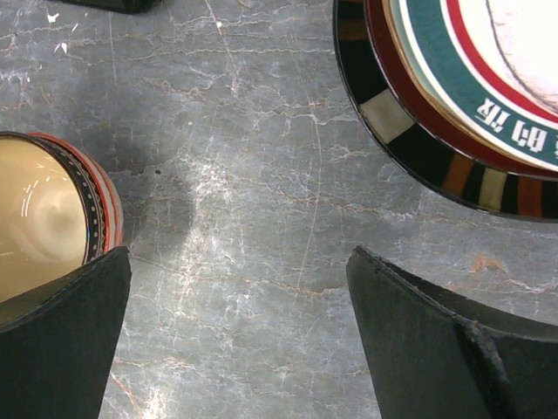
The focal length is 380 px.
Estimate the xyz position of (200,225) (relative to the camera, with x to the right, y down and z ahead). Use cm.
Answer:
(-5.8, 1.2, 26.9)

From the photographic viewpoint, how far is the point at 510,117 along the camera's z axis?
18.1 cm

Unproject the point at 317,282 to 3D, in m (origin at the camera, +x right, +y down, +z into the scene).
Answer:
(0.025, 0.049, 0.257)

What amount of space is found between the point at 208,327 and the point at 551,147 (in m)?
0.229

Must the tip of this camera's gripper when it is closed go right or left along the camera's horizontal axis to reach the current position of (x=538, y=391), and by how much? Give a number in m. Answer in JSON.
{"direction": "right", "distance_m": 0.055}

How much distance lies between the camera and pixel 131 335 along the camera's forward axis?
0.288 m

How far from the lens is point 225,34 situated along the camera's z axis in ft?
0.830

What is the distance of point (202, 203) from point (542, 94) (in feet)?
0.655

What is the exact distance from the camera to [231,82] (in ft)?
0.838

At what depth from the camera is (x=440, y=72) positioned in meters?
0.180

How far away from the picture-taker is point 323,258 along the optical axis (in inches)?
10.05

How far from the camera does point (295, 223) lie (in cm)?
25.6

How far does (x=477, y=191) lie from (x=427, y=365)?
0.150 m

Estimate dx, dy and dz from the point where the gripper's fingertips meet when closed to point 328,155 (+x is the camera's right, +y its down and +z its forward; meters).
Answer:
(0.048, -0.052, 0.100)

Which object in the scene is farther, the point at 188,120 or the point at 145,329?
the point at 145,329

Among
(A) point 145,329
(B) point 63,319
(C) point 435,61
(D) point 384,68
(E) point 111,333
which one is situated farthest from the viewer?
(A) point 145,329

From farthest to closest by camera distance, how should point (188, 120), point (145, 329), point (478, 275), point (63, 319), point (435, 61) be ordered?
point (145, 329) > point (188, 120) > point (478, 275) > point (435, 61) > point (63, 319)

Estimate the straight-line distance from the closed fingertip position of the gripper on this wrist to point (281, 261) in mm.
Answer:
115

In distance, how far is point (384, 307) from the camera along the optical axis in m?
0.114

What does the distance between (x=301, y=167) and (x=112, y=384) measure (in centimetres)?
23.3

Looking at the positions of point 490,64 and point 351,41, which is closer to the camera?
point 490,64

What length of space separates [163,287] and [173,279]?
0.011m

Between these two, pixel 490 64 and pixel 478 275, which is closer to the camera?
pixel 490 64

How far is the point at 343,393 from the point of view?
0.857 feet

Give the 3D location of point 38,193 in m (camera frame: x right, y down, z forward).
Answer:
(-0.171, -0.011, 0.251)

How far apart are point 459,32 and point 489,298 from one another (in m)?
0.154

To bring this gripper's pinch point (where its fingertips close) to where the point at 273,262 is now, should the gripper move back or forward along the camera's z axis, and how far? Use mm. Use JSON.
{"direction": "forward", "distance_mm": 113}
